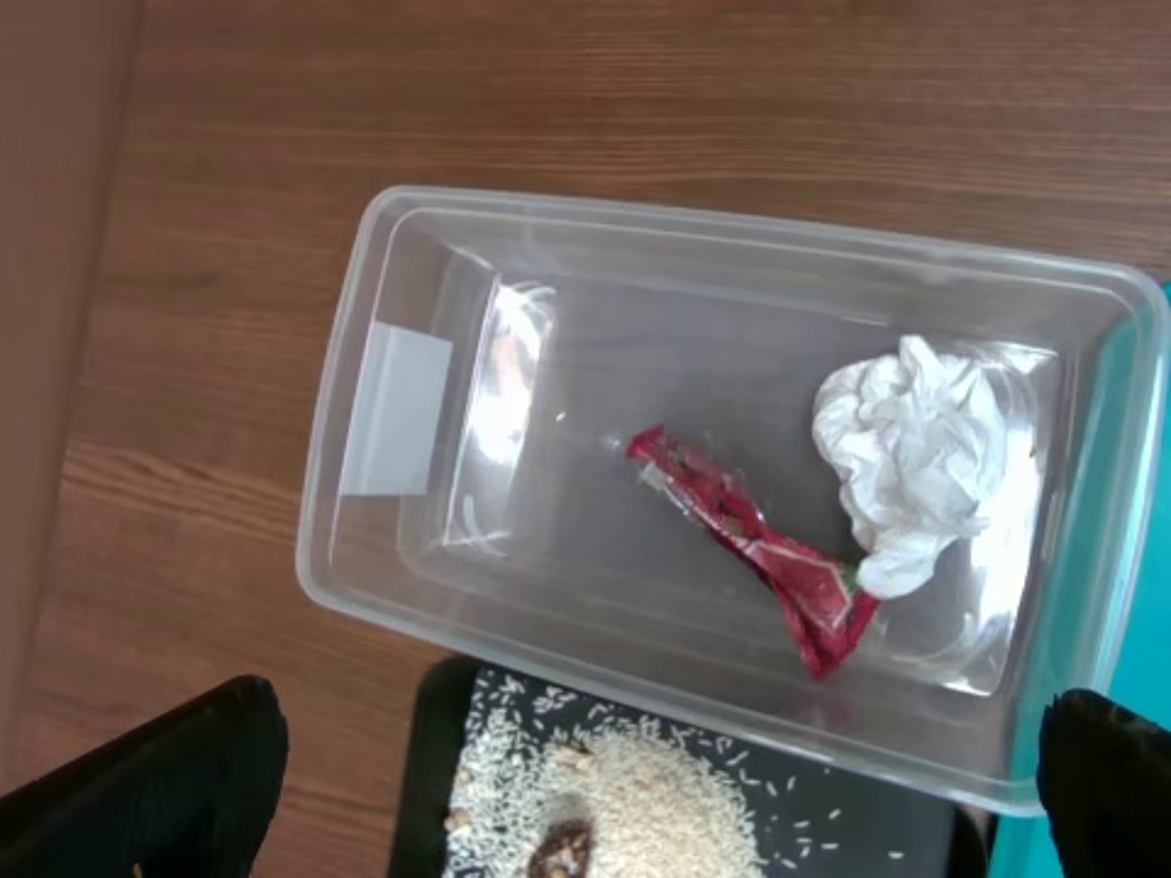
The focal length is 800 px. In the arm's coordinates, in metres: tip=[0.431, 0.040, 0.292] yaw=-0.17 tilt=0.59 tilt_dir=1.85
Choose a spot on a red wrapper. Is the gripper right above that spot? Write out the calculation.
Red wrapper: at (828, 610)
Going straight down, the gripper lands at: (828, 560)
Gap right in the picture ≈ 0.000 m
Gap up in the picture ≈ -0.022 m
Picture right, in the arm's axes = (cos(yaw), sin(yaw)) = (cos(-0.17), sin(-0.17)) = (0.986, -0.169)
Picture up, in the arm's axes = (-sin(yaw), cos(yaw)) = (0.169, 0.986)
Move = gap right · picture right + gap up · picture up = 0.000 · (0.986, -0.169) + (-0.022) · (0.169, 0.986) = (-0.004, -0.022) m
New position = tip + move = (0.431, 0.040) + (-0.004, -0.022) = (0.427, 0.018) m
Length of the move = √((-0.004)² + (-0.022)²) = 0.022 m
Lined up (within 0.02 m)? 0.022 ≥ 0.02, so no
